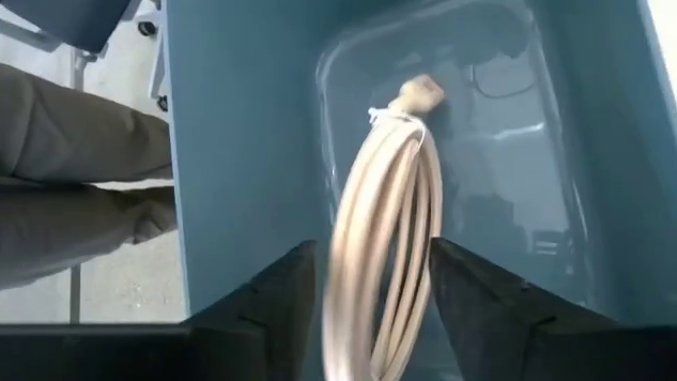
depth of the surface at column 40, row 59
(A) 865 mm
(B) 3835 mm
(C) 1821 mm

(C) 1821 mm

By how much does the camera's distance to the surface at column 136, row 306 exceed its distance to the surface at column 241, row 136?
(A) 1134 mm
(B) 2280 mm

(A) 1134 mm

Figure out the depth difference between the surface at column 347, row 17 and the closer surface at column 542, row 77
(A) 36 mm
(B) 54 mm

(A) 36 mm

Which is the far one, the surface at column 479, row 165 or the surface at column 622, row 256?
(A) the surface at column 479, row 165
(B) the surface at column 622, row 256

(A) the surface at column 479, row 165

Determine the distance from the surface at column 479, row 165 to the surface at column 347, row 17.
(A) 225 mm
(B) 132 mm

(B) 132 mm

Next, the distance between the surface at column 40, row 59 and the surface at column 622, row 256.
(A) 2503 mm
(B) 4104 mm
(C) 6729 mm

(A) 2503 mm

